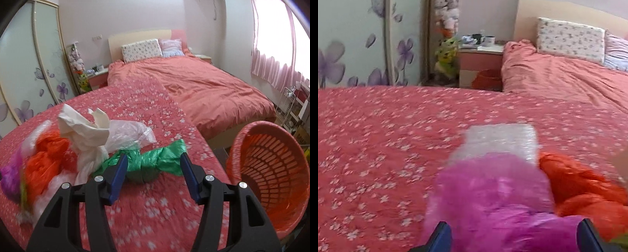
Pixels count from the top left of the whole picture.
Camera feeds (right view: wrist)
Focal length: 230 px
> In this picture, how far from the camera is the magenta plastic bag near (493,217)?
0.140 meters
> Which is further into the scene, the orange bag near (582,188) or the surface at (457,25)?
the surface at (457,25)
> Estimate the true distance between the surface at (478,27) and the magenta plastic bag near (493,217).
2.390 meters
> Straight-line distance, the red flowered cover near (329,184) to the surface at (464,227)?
0.207 meters
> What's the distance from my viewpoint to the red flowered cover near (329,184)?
0.247 meters
